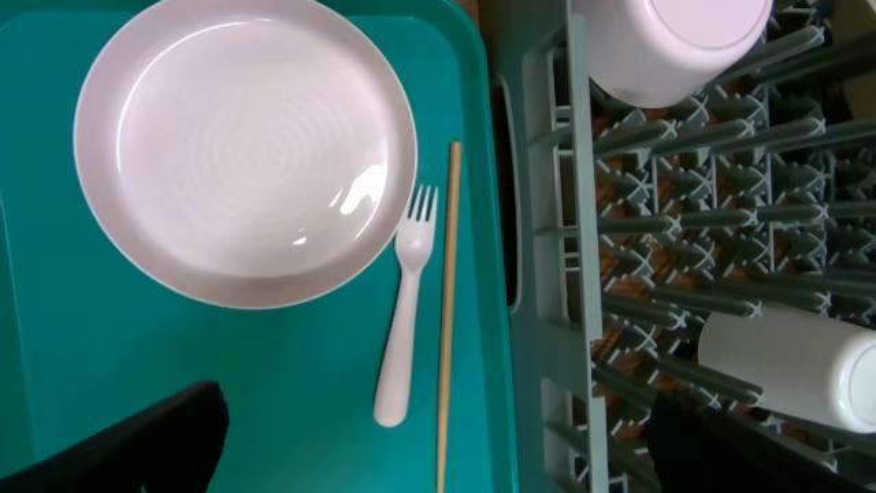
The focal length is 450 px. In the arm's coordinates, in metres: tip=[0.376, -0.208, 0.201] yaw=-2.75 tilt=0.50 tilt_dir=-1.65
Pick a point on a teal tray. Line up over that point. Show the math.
Teal tray: pixel (107, 341)
Spot straight below the gripper: (362, 295)
Error right in the image ≈ -0.148 m
Error up in the image ≈ -0.026 m
Image right, in the arm's axes = (cos(yaw), sin(yaw)) = (cos(-2.75), sin(-2.75)) = (-0.924, -0.382)
Image up, in the arm's axes = (-sin(yaw), cos(yaw)) = (0.382, -0.924)
Move = error right × image right + error up × image up = -0.148 × (-0.924, -0.382) + (-0.026) × (0.382, -0.924) = (0.127, 0.081) m
Goal = tip + move = (0.376, -0.208) + (0.127, 0.081) = (0.503, -0.127) m
Length of the move = √(0.127² + 0.081²) = 0.151 m
Already lined up (within 0.02 m)? 0.151 ≥ 0.02, so no
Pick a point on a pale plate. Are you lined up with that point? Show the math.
Pale plate: pixel (244, 134)
Spot straight below the gripper: (362, 295)
Error right in the image ≈ -0.073 m
Error up in the image ≈ 0.098 m
Image right, in the arm's axes = (cos(yaw), sin(yaw)) = (cos(-2.75), sin(-2.75)) = (-0.924, -0.382)
Image up, in the arm's axes = (-sin(yaw), cos(yaw)) = (0.382, -0.924)
Move = error right × image right + error up × image up = -0.073 × (-0.924, -0.382) + 0.098 × (0.382, -0.924) = (0.105, -0.063) m
Goal = tip + move = (0.376, -0.208) + (0.105, -0.063) = (0.481, -0.271) m
Length of the move = √(0.105² + (-0.063)²) = 0.122 m
Lined up (within 0.02 m)? 0.122 ≥ 0.02, so no
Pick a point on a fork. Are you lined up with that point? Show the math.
Fork: pixel (415, 237)
Spot straight below the gripper: (362, 295)
Error right in the image ≈ 0.033 m
Error up in the image ≈ 0.038 m
Image right, in the arm's axes = (cos(yaw), sin(yaw)) = (cos(-2.75), sin(-2.75)) = (-0.924, -0.382)
Image up, in the arm's axes = (-sin(yaw), cos(yaw)) = (0.382, -0.924)
Move = error right × image right + error up × image up = 0.033 × (-0.924, -0.382) + 0.038 × (0.382, -0.924) = (-0.016, -0.048) m
Goal = tip + move = (0.376, -0.208) + (-0.016, -0.048) = (0.360, -0.256) m
Length of the move = √((-0.016)² + (-0.048)²) = 0.051 m
Lined up (within 0.02 m)? 0.051 ≥ 0.02, so no
